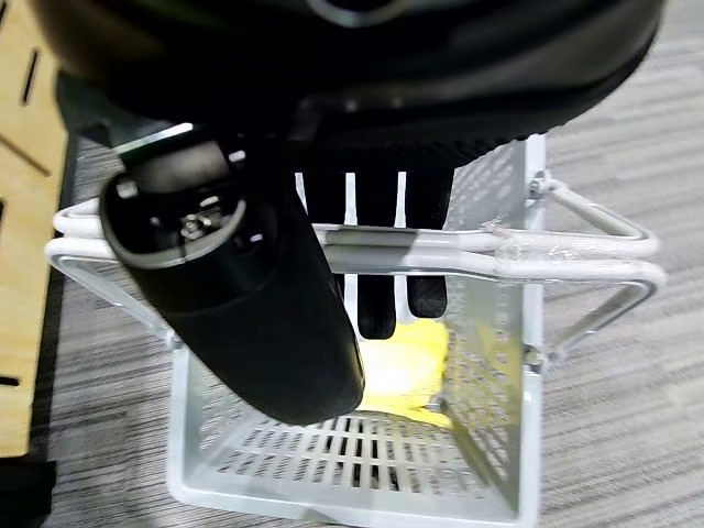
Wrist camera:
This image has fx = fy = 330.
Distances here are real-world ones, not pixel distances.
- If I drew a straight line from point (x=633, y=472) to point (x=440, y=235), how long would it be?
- 694 millimetres
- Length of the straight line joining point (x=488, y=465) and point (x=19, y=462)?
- 713 millimetres
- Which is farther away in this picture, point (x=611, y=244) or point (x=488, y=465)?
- point (x=488, y=465)
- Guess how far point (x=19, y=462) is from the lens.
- 522 millimetres
